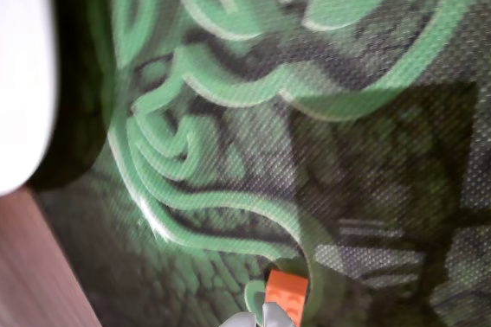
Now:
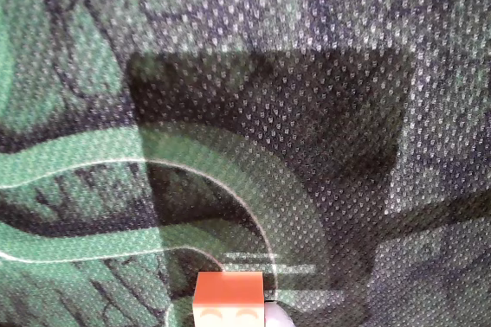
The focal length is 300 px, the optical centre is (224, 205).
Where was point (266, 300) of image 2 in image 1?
[306, 294]
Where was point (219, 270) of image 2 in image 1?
[280, 271]
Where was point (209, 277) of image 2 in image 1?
[273, 273]
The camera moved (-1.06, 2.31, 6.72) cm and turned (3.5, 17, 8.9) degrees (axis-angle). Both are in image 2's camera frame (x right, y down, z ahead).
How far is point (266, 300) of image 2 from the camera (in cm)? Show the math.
Same point in image 1: (306, 294)
Lens distortion: small
Corrected for the turn = (306, 294) rotated by (-3.5, -17, -8.9) degrees = (230, 303)
Parallax in x = 230 − 266 = -36 px
Pixels from centre = 230 − 224 = 6 px
Depth = (focal length × move right − pixels from centre × move ahead) / parallax = (300 × (-1.06) − 6 × 6.72) / (-36) = (-318 − 40.32) / (-36) = -358.32 / (-36) = 10.0 cm
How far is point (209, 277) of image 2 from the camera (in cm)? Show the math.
Same point in image 1: (273, 273)
Lens distortion: small
Corrected for the turn = (273, 273) rotated by (-3.5, -17, -8.9) degrees = (195, 290)
Parallax in x = 195 − 209 = -14 px
Pixels from centre = 195 − 224 = -29 px
Depth = (focal length × move right − pixels from centre × move ahead) / parallax = (300 × (-1.06) − (-29) × 6.72) / (-14) = (-318 − (-194.88)) / (-14) = -123.12 / (-14) = 8.8 cm
